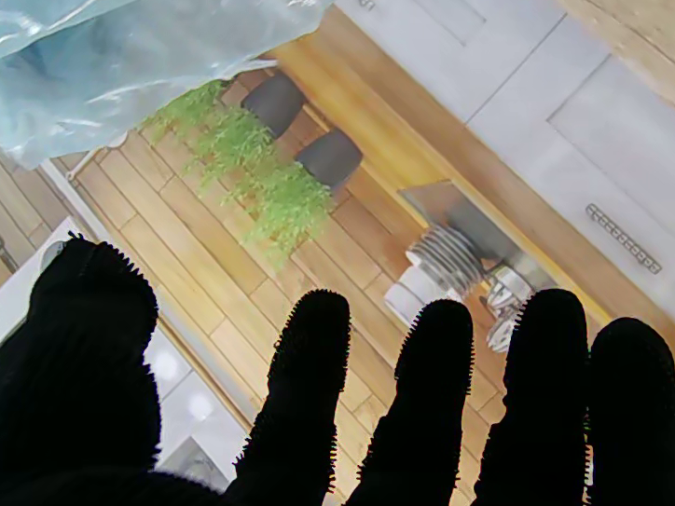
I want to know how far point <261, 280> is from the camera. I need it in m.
0.483 meters
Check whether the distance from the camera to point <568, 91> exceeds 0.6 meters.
No
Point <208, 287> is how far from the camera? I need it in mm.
497 millimeters
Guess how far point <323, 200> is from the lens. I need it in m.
0.481 meters
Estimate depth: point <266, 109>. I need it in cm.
51.7 centimeters
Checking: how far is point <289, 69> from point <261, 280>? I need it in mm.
210 millimeters
